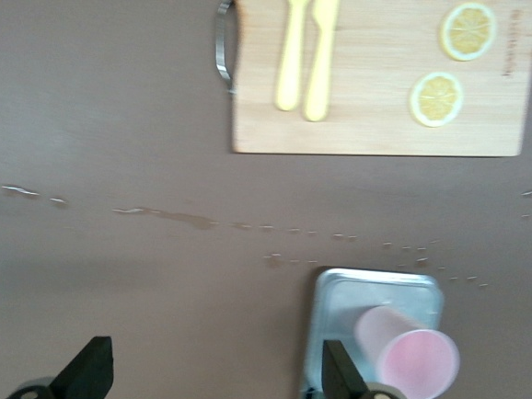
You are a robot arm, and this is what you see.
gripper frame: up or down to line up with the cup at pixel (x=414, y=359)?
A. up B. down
B
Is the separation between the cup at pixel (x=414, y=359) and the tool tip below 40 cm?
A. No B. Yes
B
